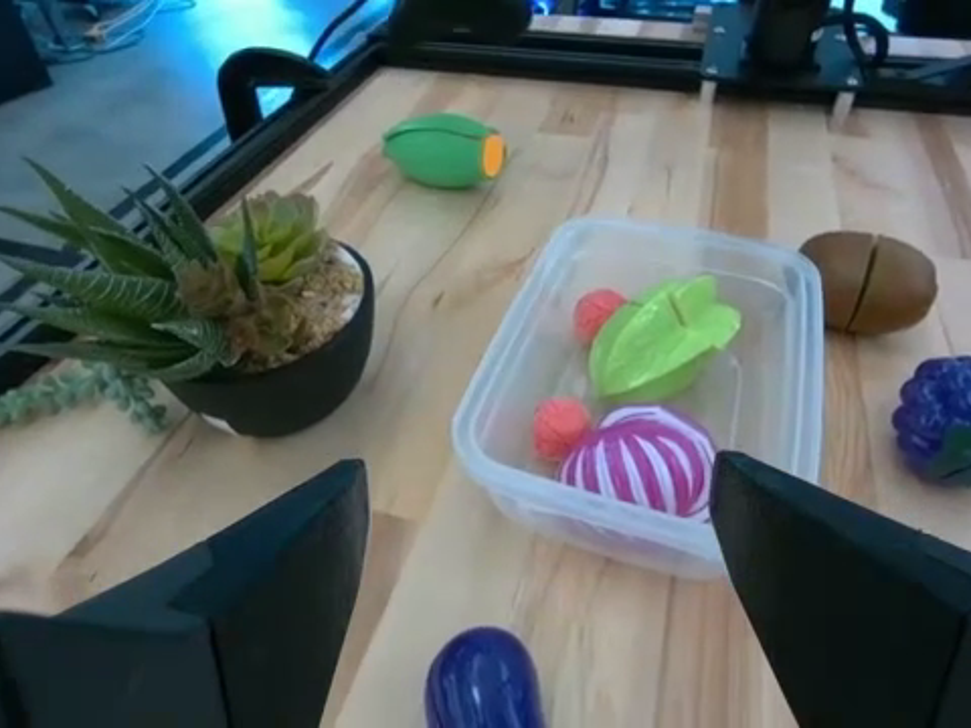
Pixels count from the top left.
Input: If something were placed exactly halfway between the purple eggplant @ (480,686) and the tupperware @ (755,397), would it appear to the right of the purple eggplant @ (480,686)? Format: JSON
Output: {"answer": "yes"}
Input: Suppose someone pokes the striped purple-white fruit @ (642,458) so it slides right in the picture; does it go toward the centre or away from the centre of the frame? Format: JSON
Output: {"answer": "away from the centre"}
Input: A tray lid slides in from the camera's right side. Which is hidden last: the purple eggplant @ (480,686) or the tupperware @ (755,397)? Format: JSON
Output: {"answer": "the purple eggplant"}
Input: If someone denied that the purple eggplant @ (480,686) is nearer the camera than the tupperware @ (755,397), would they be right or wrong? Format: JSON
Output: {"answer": "wrong"}
